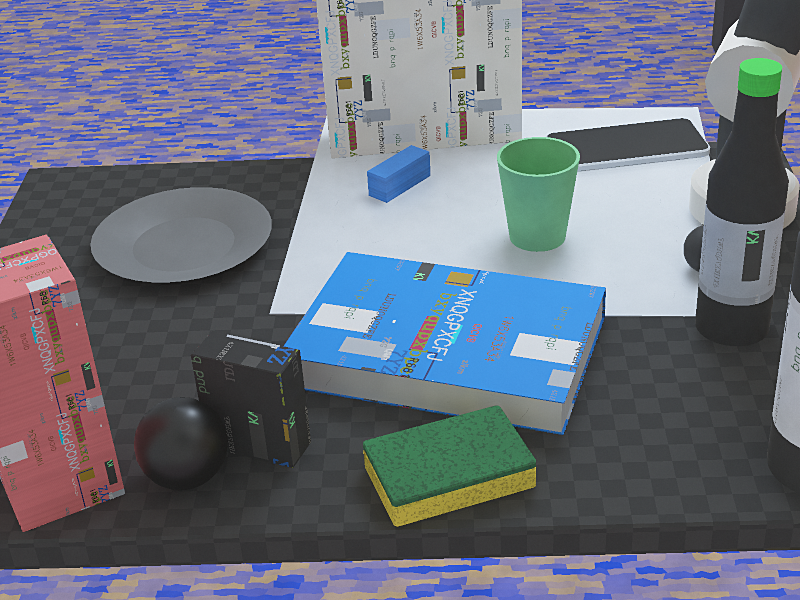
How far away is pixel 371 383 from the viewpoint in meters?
1.011

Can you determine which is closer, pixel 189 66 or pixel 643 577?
pixel 643 577

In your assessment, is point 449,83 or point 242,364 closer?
point 242,364

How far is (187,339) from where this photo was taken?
3.620ft

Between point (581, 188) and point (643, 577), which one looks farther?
point (643, 577)

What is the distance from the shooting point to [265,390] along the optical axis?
926mm

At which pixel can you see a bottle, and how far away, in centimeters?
(744, 216), 98.6 centimeters

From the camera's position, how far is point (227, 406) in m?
0.951

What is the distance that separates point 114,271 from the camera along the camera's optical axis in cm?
116.7

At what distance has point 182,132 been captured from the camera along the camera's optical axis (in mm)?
3141

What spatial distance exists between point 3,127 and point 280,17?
0.889 m

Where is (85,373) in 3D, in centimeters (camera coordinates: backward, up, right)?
(-88.0, -5.0, -21.2)

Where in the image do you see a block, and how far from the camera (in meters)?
[398, 173], 1.270 meters

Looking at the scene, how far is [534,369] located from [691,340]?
0.155 meters

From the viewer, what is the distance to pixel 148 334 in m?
1.112

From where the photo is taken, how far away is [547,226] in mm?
1167

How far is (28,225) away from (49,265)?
0.442 meters

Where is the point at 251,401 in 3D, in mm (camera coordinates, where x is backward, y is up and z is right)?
(-938, -73, -107)

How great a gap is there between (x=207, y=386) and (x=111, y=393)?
0.447 ft
